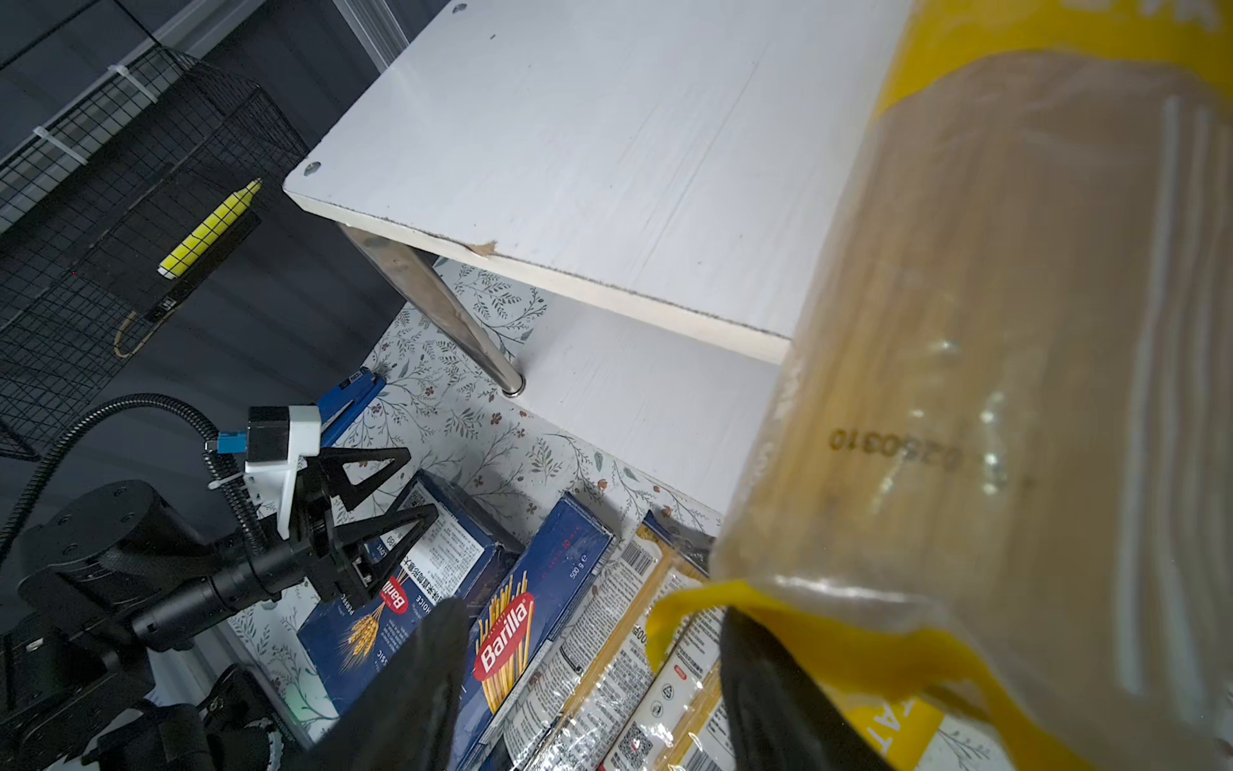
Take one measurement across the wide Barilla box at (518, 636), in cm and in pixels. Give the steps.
Physical span ≈ 7.4 cm
Opposite edges: (481, 613), (545, 653)
Apparent span = √((545 - 481)² + (653 - 613)²) = 75 px
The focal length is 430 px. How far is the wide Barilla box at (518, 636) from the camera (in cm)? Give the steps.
Distance = focal length × physical span / apparent span = 430 × 7.4 / 75 = 42.4 cm
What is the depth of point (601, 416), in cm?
45.4
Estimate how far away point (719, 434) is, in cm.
40.6
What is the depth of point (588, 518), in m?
0.443
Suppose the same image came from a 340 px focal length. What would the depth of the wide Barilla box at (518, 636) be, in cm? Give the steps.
Distance = focal length × physical span / apparent span = 340 × 7.4 / 75 = 33.5 cm
